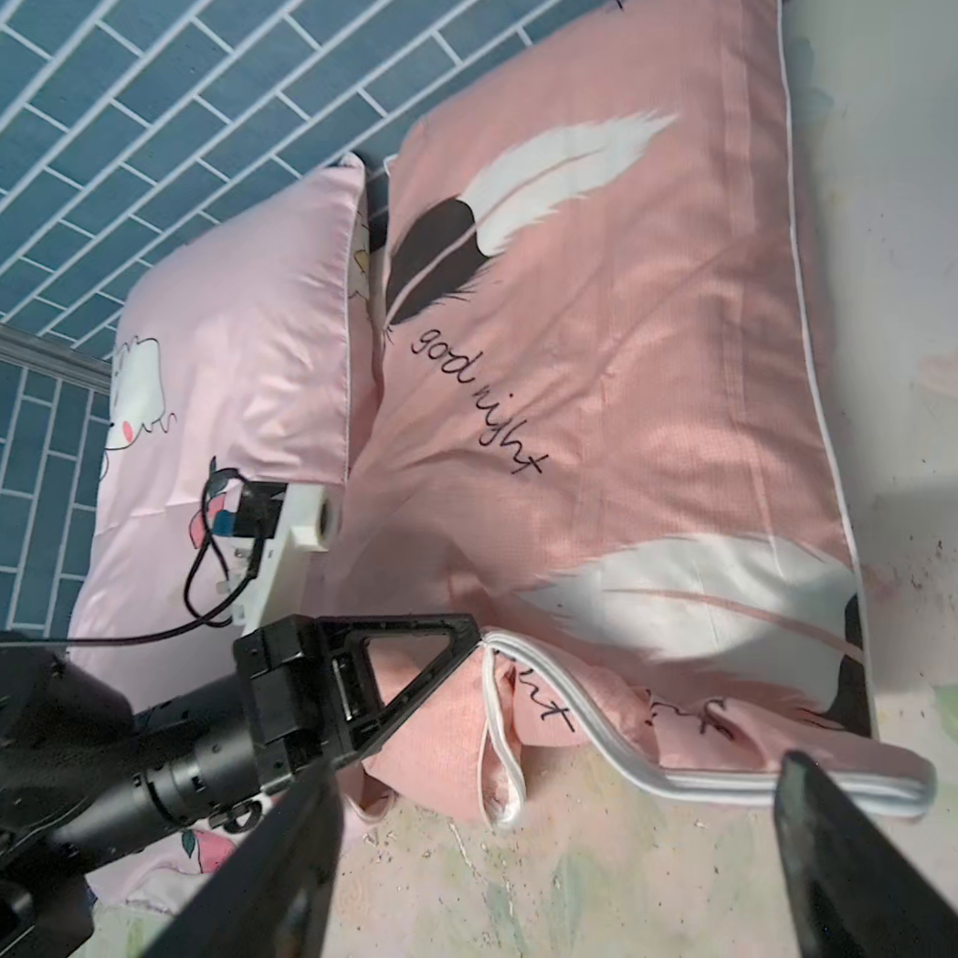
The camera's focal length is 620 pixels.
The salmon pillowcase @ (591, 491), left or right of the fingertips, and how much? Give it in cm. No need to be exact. To be in line with the salmon pillowcase @ (591, 491), the fingertips should slide 3 centimetres to the right.
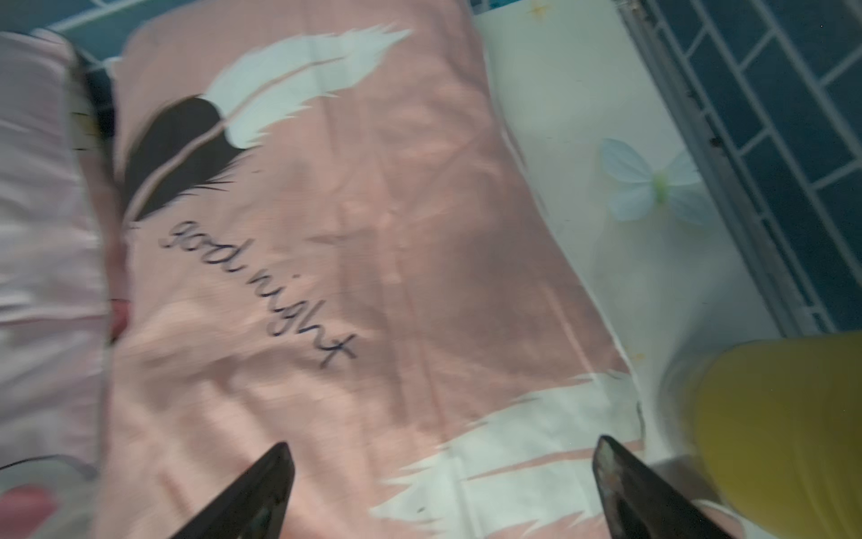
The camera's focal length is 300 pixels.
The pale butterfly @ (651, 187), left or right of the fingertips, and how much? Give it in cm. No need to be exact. To be in line with the pale butterfly @ (651, 187), the fingertips should slide 21 centimetres to the right.
